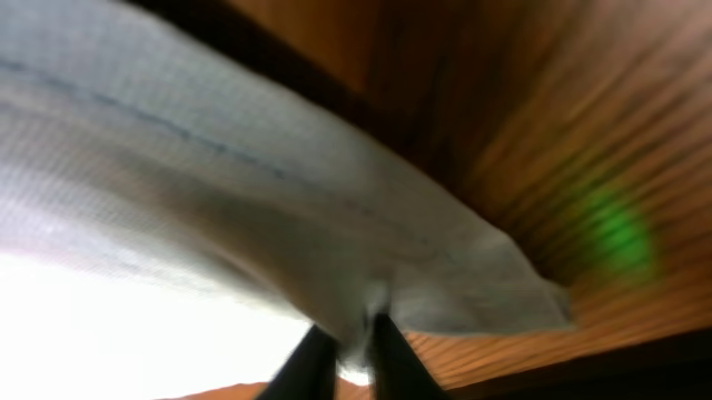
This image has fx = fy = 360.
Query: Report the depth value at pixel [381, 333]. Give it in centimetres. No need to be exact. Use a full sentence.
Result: The camera sees pixel [381, 333] at a depth of 8cm.
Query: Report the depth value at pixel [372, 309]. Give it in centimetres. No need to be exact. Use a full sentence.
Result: The camera sees pixel [372, 309] at a depth of 10cm.
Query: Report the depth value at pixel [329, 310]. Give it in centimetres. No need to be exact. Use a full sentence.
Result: The camera sees pixel [329, 310] at a depth of 10cm.
